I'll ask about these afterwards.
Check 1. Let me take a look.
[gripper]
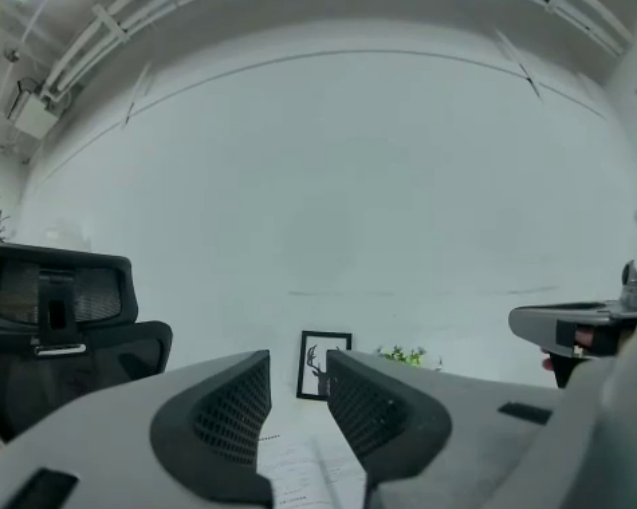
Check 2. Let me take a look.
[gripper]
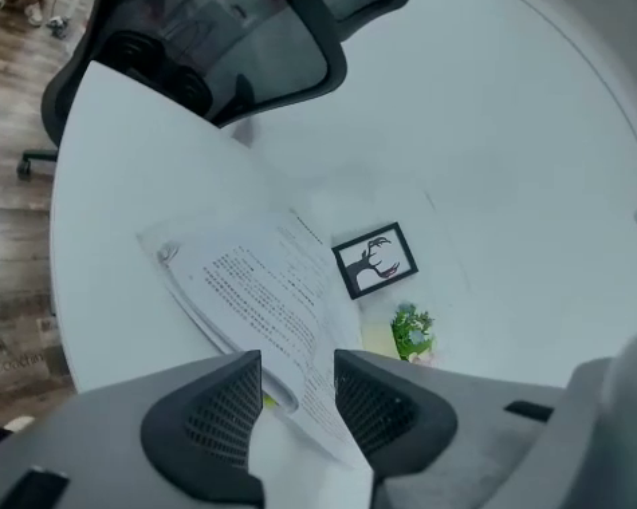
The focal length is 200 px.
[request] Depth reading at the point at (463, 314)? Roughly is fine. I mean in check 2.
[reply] 51 cm
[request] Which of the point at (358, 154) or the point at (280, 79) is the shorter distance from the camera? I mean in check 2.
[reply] The point at (280, 79)
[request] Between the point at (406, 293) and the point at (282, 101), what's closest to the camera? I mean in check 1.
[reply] The point at (406, 293)
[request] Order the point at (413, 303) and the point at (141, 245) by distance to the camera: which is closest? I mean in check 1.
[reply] The point at (413, 303)
